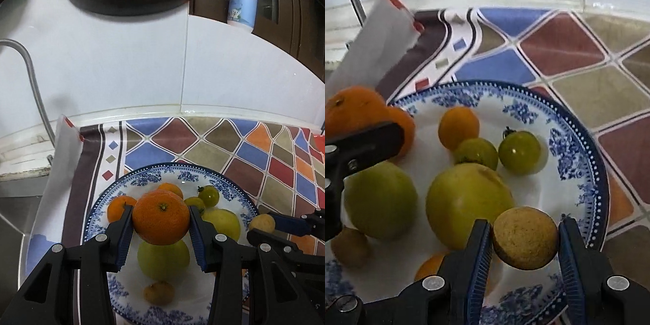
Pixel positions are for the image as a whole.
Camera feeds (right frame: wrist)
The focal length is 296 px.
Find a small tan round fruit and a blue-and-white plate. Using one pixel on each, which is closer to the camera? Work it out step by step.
Small tan round fruit: pixel (525, 239), depth ≈ 10.9 cm
Blue-and-white plate: pixel (575, 154), depth ≈ 19.5 cm
Comparison: 10.9 < 19.5
Closer to the camera: small tan round fruit
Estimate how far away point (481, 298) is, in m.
0.085
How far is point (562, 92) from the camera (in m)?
0.255
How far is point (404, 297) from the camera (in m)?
0.069
